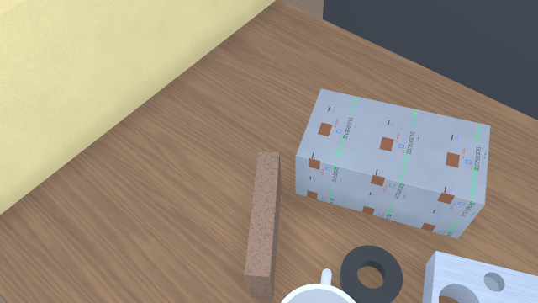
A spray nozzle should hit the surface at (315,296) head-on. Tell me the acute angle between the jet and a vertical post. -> ~87 deg
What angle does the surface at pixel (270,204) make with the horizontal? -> ~1 deg
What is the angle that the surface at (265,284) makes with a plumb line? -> ~0 deg
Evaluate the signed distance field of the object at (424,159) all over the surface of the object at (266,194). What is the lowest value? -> ~2 cm
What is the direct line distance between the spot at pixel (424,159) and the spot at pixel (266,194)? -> ~18 cm
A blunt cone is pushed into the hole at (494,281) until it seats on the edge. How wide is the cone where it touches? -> ~2 cm
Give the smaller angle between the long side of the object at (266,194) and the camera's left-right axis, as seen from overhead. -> ~86 deg
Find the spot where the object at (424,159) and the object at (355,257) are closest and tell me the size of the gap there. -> ~5 cm
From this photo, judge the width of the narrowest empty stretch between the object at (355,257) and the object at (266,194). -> ~8 cm
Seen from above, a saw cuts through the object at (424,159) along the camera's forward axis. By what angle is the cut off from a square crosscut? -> ~19 deg
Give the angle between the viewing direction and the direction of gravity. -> ~35 deg
